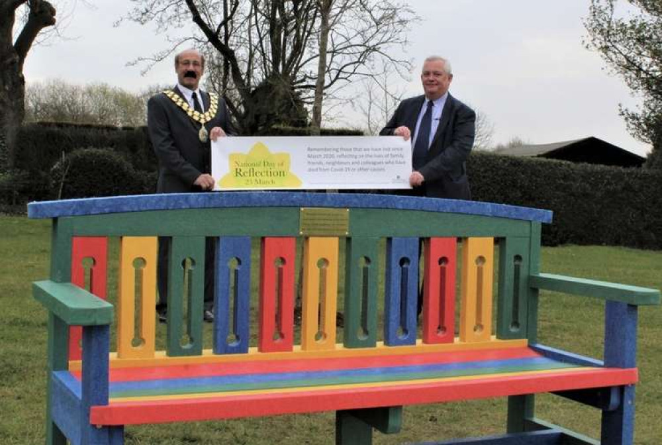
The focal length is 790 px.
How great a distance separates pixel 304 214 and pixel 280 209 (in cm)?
10

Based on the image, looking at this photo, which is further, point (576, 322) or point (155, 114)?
point (576, 322)

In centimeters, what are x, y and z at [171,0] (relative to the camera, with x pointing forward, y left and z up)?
(1612, 327, 454)

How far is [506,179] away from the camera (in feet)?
58.9

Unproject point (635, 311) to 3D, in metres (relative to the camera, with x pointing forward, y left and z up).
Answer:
(3.09, -1.20, -0.35)

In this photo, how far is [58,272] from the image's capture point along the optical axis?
2.68m

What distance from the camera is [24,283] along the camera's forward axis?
7.98 meters

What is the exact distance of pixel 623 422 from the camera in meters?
3.06

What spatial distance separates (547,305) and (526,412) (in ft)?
14.7

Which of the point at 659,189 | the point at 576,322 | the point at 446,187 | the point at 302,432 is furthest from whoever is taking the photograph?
the point at 659,189

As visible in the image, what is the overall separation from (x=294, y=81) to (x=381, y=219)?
11.6 metres

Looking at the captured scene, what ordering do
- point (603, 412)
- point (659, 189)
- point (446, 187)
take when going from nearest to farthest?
point (603, 412)
point (446, 187)
point (659, 189)

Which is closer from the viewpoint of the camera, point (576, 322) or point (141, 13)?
point (576, 322)

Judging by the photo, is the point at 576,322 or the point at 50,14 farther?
the point at 50,14

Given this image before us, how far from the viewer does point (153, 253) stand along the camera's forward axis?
2.87 m

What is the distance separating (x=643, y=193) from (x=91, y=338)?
19.7m

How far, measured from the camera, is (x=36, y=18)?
2038 cm

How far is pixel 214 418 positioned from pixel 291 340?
0.80 meters

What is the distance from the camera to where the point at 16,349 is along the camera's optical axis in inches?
200

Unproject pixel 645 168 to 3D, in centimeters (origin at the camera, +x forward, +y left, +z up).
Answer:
(2091, -835, 143)

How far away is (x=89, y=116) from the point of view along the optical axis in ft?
123

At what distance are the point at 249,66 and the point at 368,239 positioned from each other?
43.7 feet

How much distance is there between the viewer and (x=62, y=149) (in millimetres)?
18891
